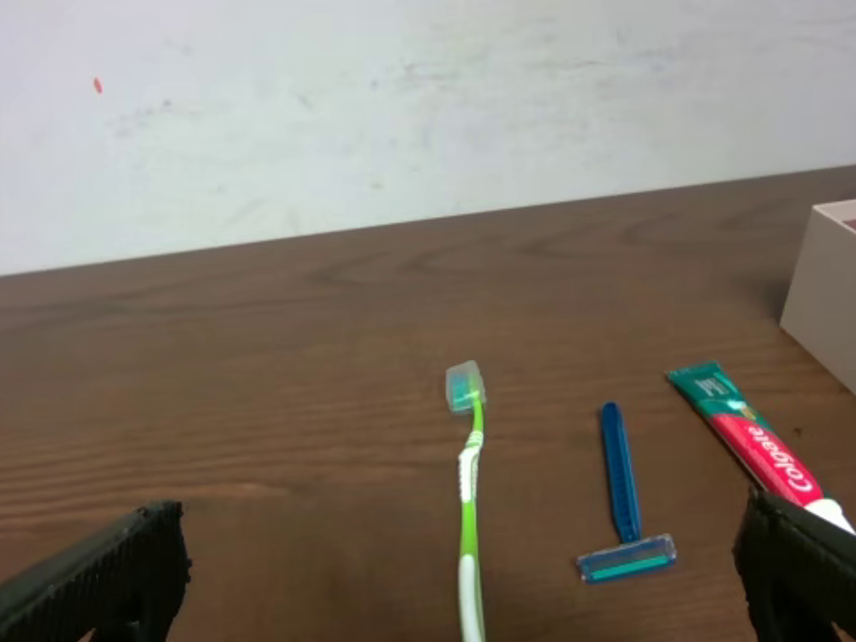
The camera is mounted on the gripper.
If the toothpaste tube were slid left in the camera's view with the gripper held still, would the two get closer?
Yes.

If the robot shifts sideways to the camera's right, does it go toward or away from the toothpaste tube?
Toward.

